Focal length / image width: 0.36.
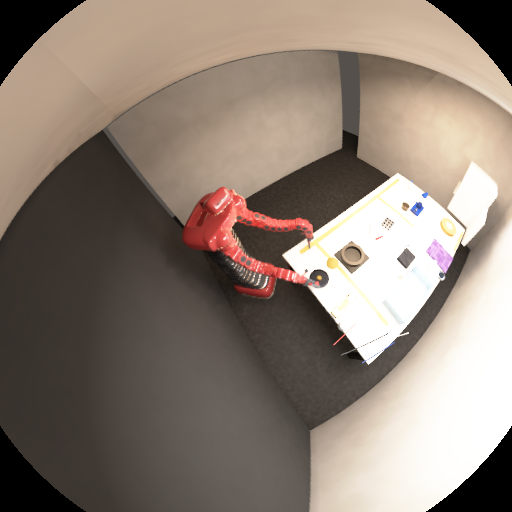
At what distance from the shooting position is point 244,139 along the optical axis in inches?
99.42

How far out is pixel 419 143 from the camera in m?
1.788

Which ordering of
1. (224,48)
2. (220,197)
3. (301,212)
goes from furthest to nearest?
(301,212) → (220,197) → (224,48)

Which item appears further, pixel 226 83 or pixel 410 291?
pixel 226 83

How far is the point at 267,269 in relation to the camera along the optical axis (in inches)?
59.14

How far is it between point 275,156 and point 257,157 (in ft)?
1.265

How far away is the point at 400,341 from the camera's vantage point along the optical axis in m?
1.632

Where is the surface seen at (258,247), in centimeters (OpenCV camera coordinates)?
(3.8, -13.0, 282.3)

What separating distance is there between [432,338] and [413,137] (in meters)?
3.026

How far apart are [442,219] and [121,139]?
4.118 metres

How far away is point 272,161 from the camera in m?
3.104

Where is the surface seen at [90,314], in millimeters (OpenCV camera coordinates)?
(-514, 182, 392)

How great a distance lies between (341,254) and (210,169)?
2.278 metres

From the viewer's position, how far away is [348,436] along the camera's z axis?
87.7 cm

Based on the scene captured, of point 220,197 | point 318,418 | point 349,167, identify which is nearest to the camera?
point 220,197

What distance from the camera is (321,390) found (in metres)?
1.654

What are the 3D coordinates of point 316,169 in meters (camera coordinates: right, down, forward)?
(1.255, -1.795, 3.416)

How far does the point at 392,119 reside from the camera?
1.947 m

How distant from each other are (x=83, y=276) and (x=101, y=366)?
0.311m

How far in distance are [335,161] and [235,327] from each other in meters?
3.774

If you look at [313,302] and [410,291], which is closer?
[410,291]

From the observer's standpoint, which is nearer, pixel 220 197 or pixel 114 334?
pixel 114 334

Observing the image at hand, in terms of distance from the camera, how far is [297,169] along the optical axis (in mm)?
3538
